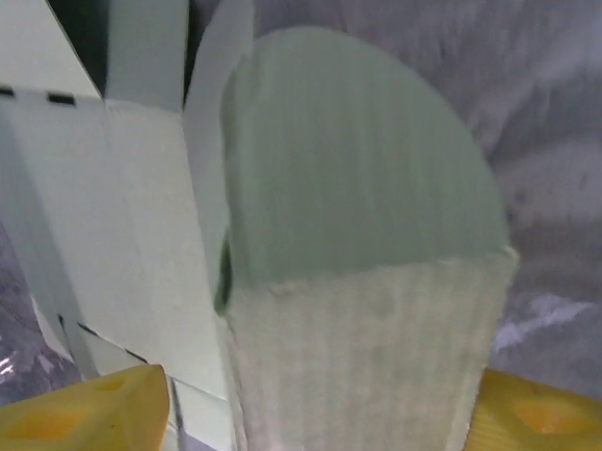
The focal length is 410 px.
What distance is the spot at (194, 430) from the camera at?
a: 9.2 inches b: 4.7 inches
a
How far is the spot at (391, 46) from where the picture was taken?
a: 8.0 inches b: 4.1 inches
b
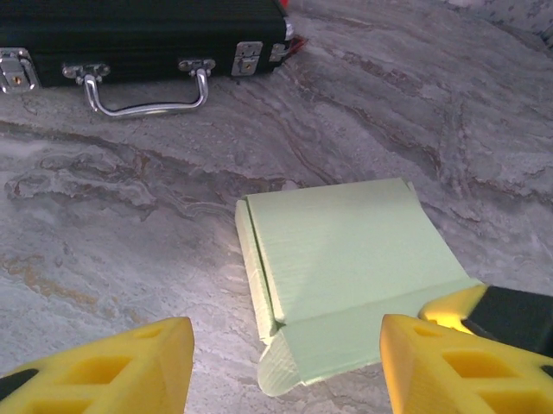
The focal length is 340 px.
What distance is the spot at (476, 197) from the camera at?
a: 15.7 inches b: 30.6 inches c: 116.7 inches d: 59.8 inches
a
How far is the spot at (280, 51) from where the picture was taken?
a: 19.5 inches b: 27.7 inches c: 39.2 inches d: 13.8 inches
d
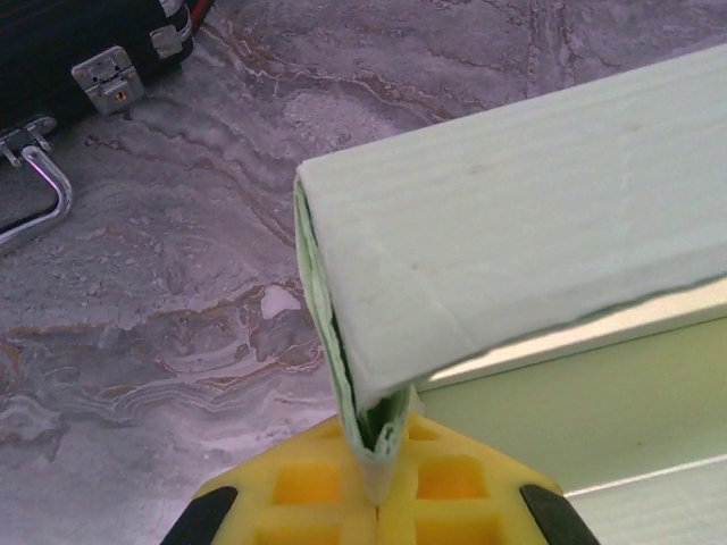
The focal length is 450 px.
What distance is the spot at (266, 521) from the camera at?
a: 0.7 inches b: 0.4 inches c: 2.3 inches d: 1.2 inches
c
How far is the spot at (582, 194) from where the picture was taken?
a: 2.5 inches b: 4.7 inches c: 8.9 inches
a
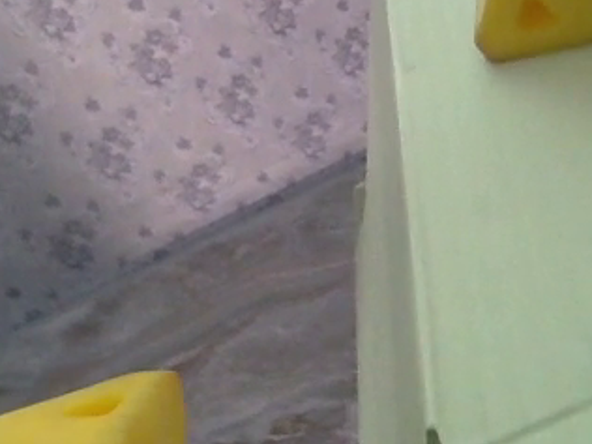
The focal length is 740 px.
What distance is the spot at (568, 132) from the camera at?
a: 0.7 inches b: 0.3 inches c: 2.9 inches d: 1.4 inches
c
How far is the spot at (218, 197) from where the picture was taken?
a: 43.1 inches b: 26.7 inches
b
